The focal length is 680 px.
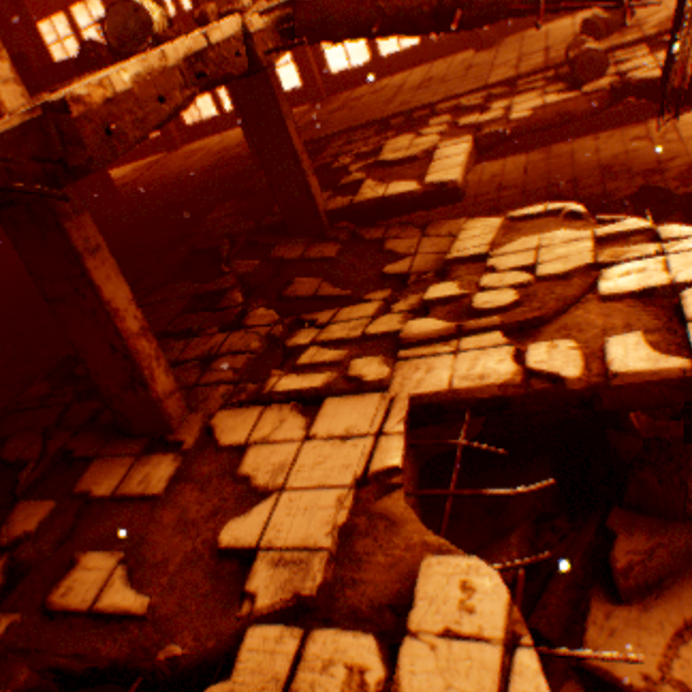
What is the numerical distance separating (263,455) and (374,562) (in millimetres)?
1497

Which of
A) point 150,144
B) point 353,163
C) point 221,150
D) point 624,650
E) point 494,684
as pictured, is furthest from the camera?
point 150,144

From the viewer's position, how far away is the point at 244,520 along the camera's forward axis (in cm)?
496

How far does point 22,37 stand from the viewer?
49.8 feet

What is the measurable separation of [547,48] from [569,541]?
1161 cm

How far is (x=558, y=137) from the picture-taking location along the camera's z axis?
18.6m

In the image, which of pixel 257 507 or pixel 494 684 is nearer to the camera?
pixel 494 684

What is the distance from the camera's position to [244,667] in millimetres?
3951

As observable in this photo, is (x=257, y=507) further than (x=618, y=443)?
No

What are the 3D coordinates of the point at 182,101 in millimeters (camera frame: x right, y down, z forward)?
(-910, -1350, 3624)

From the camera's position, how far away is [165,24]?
24.6 ft

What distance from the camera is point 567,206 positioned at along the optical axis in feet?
29.9

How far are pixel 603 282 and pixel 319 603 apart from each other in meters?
3.75

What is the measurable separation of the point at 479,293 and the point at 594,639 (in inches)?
123

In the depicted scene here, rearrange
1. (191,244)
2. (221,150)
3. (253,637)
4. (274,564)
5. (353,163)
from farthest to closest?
(221,150)
(353,163)
(191,244)
(274,564)
(253,637)

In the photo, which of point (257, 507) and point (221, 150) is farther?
point (221, 150)

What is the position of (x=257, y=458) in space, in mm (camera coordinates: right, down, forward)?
(-748, 900, 5552)

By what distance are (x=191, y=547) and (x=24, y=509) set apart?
203 centimetres

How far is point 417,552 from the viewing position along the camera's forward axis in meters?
4.38

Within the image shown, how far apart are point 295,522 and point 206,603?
0.79 metres

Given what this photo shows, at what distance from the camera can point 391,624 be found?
404 centimetres

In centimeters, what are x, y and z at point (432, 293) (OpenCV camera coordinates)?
(87, -57, 735)

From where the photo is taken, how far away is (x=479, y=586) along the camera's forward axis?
12.9 feet
